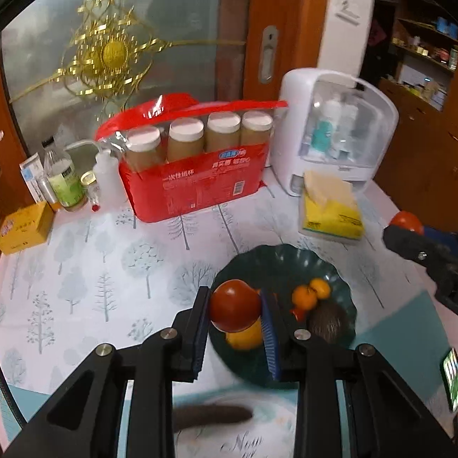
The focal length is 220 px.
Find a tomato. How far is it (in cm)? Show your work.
Pixel: (233, 304)
Endpoints: (214, 291), (253, 323)
Size in the image = √((253 - 214)² + (323 - 291)²) = 50 px
Real size ≈ 2.6 cm
Depth = focal length · real size / size in the image = 220 · 2.6 / 50 = 11.4 cm
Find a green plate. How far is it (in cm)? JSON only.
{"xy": [280, 267], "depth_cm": 36.5}
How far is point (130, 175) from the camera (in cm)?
30.4
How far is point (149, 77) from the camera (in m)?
0.363
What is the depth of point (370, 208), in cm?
49.6
